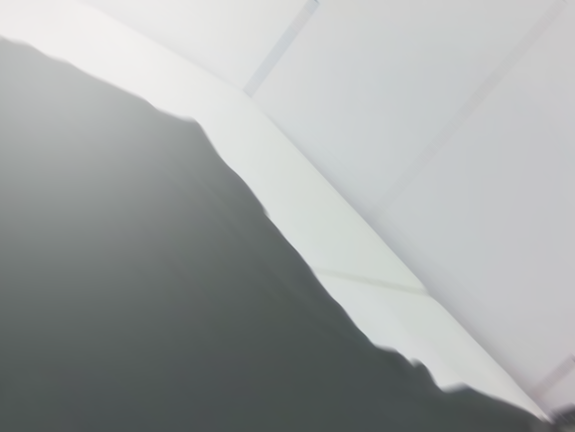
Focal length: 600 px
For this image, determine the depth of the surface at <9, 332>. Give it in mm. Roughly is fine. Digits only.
292
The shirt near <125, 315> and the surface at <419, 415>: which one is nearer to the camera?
shirt near <125, 315>
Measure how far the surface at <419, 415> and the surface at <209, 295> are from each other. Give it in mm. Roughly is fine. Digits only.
203
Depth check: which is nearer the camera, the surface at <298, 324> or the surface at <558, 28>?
surface at <298, 324>
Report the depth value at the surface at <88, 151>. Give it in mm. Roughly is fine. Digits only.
507
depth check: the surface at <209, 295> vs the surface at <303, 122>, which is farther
surface at <303, 122>
